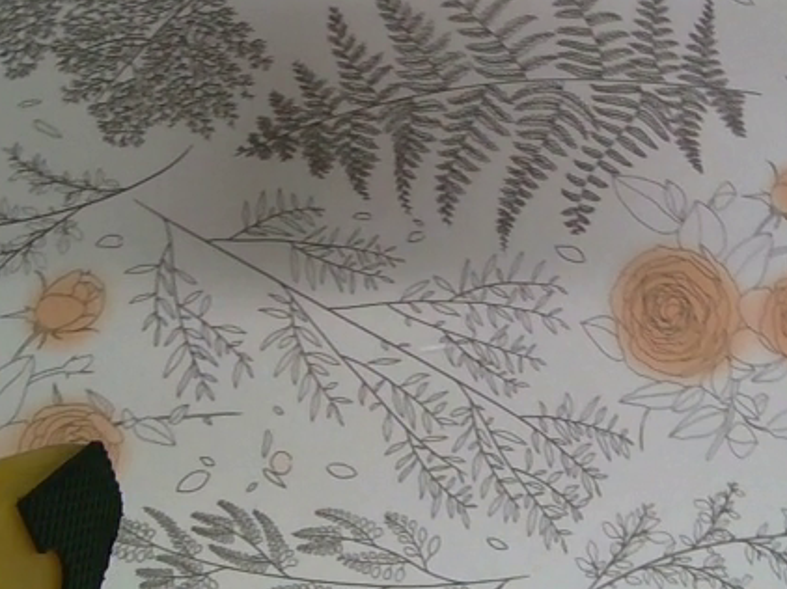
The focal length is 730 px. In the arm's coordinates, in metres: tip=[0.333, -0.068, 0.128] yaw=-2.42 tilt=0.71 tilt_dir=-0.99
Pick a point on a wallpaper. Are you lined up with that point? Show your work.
Wallpaper: at (459, 159)
Where the gripper would land if it went straight down: (418, 430)
Gap right in the image ≈ 0.012 m
Gap up in the image ≈ 0.079 m
Image right, in the arm's axes = (cos(yaw), sin(yaw)) = (cos(-2.42), sin(-2.42)) = (-0.751, -0.661)
Image up, in the arm's axes = (-sin(yaw), cos(yaw)) = (0.661, -0.751)
Move = gap right · image right + gap up · image up = 0.012 · (-0.751, -0.661) + 0.079 · (0.661, -0.751) = (0.043, -0.067) m
New position = tip + move = (0.333, -0.068) + (0.043, -0.067) = (0.376, -0.135) m
Length of the move = √(0.043² + (-0.067)²) = 0.080 m
Lined up (within 0.02 m)? 0.080 ≥ 0.02, so no
